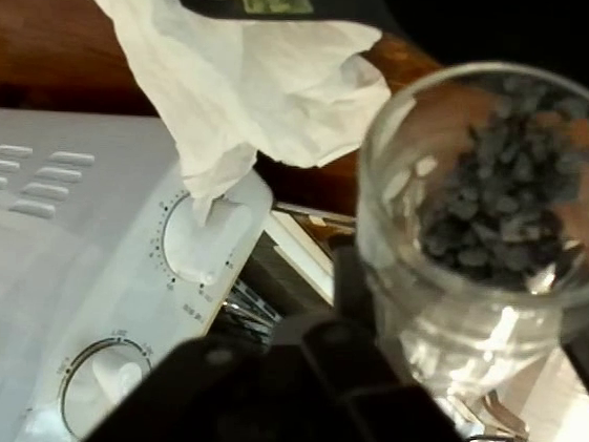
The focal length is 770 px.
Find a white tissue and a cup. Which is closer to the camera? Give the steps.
White tissue: at (259, 86), depth ≈ 24.4 cm
Cup: at (441, 154), depth ≈ 14.9 cm
Compare the depths: 14.9 < 24.4
Closer to the camera: cup
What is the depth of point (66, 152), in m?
0.35
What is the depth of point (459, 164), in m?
0.15
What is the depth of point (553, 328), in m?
0.14
